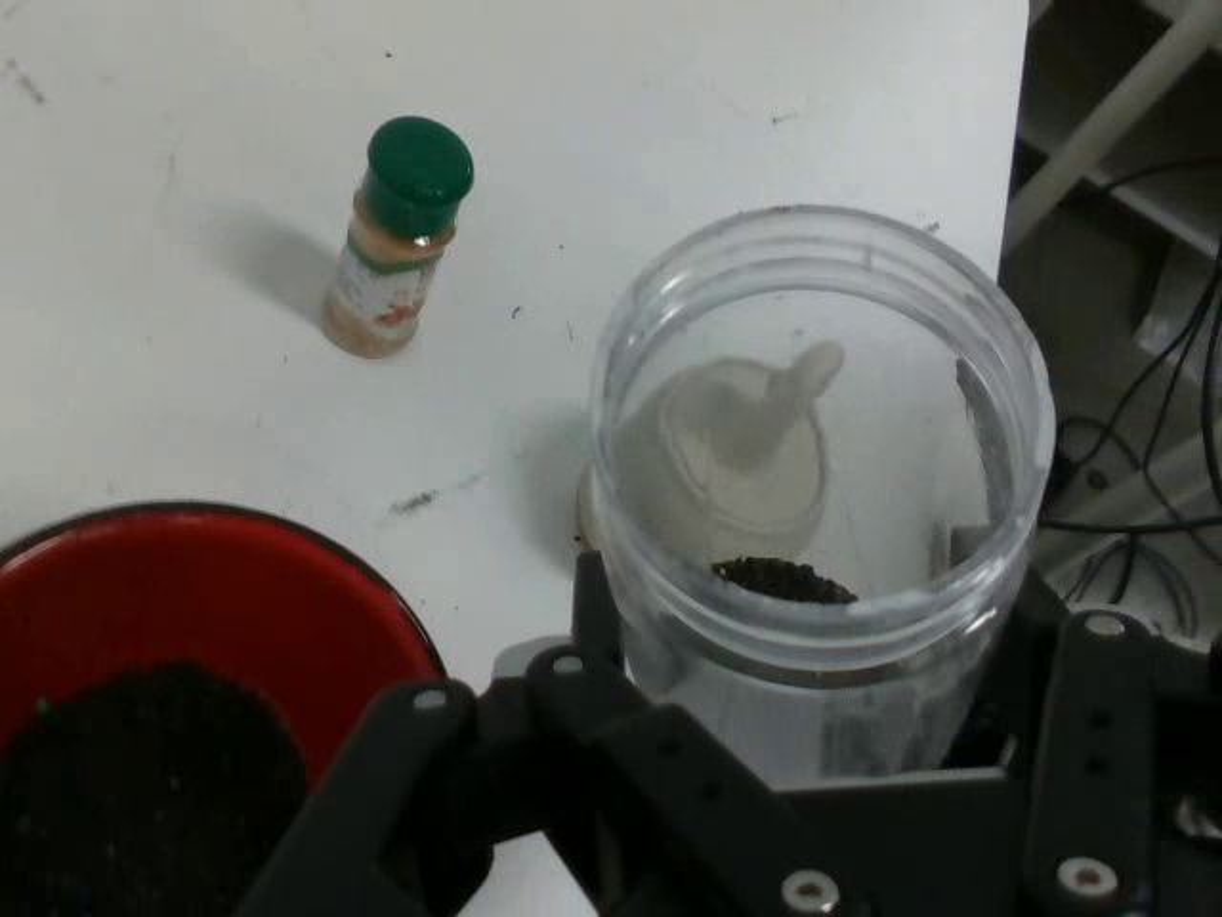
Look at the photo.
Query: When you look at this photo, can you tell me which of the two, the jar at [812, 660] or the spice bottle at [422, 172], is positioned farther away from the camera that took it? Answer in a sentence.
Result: Between the jar at [812, 660] and the spice bottle at [422, 172], the object deeper in the scene is the spice bottle.
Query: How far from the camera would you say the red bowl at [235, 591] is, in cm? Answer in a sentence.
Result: Relative to the camera, the red bowl at [235, 591] sits at a depth of 35.9 centimeters.
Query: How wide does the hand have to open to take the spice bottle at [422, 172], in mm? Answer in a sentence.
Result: A grasp on the spice bottle at [422, 172] requires a jaw opening of about 33 millimeters.
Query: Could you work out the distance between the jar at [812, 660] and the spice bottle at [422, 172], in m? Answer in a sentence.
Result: The distance of the jar at [812, 660] from the spice bottle at [422, 172] is about 0.275 meters.
